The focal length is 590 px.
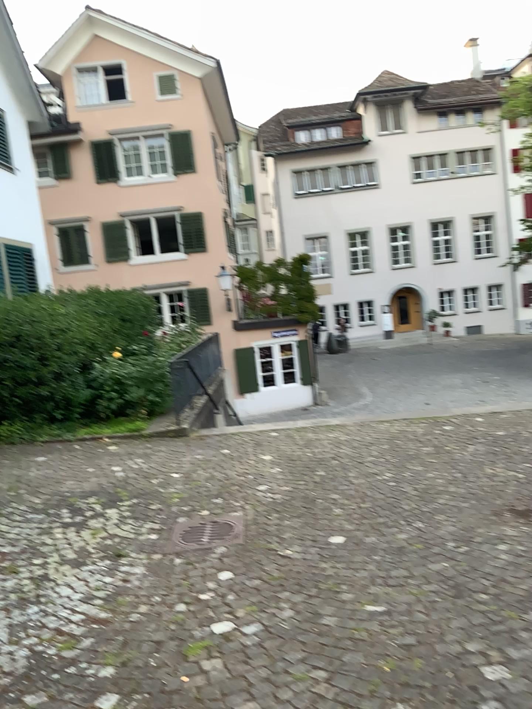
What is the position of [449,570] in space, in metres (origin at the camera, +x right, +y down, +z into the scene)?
(1.07, 1.28, 3.47)

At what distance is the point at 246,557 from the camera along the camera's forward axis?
3982 millimetres

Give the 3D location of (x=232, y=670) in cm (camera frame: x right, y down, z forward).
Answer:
(-16, 145, 269)

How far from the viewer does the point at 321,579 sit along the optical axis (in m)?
3.53

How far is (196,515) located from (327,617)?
2076mm

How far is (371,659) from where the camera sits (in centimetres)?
266

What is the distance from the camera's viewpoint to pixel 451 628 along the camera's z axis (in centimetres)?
284

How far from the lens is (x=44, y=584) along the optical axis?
12.5 feet

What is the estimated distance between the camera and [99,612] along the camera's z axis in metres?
3.37

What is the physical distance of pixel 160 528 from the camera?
4.68m

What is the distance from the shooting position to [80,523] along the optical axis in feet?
16.2

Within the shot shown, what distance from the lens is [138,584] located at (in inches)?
146

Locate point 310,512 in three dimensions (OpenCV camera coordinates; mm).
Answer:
(344, 1272, 4680)

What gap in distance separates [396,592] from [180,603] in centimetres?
123
